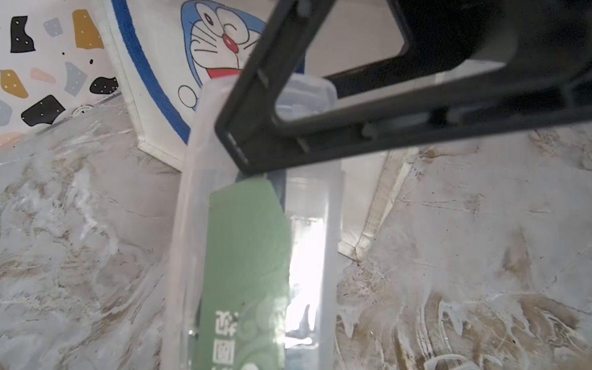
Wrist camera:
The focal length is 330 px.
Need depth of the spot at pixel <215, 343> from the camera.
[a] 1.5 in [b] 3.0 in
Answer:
b
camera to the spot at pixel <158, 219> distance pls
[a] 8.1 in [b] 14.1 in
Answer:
b
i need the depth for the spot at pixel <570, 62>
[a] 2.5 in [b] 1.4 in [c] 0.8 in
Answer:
a
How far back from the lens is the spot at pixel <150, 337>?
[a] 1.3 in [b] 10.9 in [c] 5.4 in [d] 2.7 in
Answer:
b
